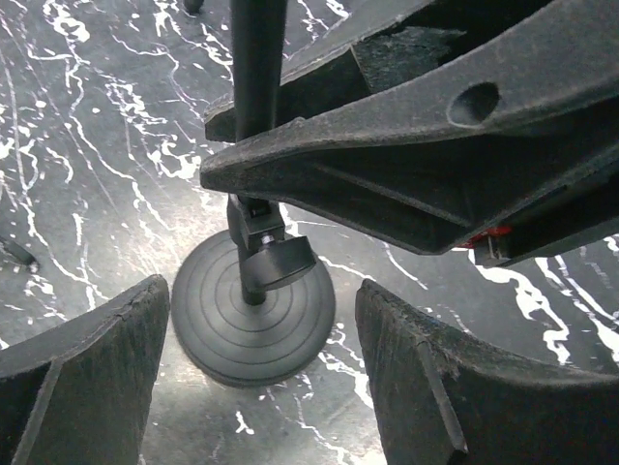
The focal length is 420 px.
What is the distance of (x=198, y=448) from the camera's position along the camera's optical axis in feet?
0.809

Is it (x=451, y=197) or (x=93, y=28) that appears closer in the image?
(x=451, y=197)

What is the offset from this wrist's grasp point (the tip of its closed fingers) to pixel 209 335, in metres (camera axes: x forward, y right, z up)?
(0.115, -0.047, -0.047)

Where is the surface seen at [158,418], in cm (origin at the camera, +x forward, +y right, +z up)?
(25.0, -9.4, -11.5)

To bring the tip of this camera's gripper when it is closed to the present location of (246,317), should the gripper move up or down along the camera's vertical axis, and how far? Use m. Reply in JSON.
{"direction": "down", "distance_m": 0.036}

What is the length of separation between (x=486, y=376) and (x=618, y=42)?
2.11 inches

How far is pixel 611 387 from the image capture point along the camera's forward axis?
0.144 feet

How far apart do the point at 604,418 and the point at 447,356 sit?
0.035m

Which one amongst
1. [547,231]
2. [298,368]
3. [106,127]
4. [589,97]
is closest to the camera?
[589,97]

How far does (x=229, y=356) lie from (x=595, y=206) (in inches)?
8.37

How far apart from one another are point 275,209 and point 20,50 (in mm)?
365

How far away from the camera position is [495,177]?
0.107 metres

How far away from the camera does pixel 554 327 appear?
318mm

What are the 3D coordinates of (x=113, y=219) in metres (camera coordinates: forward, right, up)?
(0.304, -0.149, 0.010)

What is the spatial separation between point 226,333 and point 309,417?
0.075 meters

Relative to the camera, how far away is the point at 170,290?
0.940 ft

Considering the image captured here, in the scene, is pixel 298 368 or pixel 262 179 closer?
pixel 262 179

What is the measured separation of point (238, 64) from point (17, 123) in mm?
335

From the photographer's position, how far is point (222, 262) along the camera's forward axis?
11.21 inches

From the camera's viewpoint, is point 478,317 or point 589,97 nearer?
point 589,97

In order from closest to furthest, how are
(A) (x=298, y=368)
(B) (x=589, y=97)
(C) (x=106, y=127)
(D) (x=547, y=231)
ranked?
(B) (x=589, y=97), (D) (x=547, y=231), (A) (x=298, y=368), (C) (x=106, y=127)

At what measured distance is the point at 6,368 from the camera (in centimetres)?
6.4

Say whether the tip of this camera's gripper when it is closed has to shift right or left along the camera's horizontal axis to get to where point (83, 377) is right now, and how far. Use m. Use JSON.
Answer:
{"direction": "left", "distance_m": 0.027}

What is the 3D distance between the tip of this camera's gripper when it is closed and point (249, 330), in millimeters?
128

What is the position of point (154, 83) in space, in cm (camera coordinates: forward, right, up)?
(36.8, -14.1, 13.5)

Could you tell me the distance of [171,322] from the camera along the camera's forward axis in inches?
10.88

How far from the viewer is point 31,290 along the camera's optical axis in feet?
0.890
